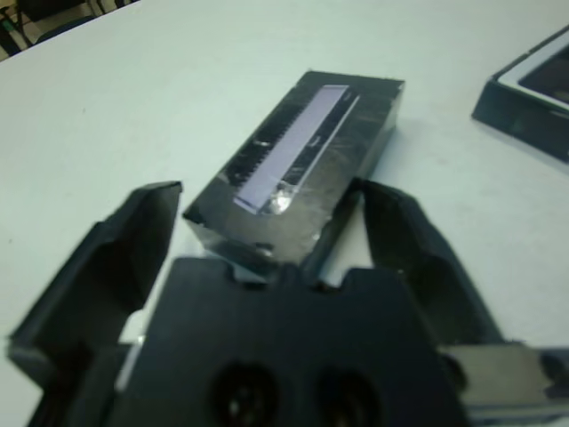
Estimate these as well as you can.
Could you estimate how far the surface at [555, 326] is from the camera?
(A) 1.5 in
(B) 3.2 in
B
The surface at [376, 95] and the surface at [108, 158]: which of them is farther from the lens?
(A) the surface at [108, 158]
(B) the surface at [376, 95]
A
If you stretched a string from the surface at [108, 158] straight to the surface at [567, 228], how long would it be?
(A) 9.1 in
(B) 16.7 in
A
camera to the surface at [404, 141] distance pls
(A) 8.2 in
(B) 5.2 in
B
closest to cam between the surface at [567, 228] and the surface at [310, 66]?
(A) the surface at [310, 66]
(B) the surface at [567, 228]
B
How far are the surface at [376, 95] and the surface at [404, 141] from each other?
1.1 in
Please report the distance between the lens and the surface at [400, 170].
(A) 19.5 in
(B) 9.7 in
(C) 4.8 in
C
